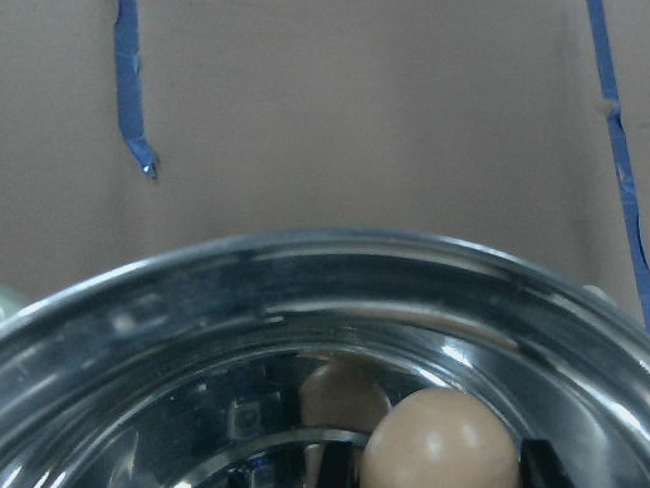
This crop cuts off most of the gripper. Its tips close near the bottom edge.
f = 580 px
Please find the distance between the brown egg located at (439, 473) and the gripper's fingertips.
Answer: Something like 3.3 cm.
